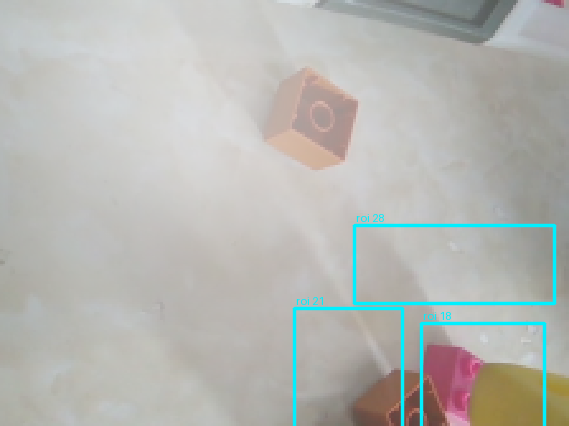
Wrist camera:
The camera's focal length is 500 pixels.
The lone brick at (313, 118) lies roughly 151 mm from the fingertips.
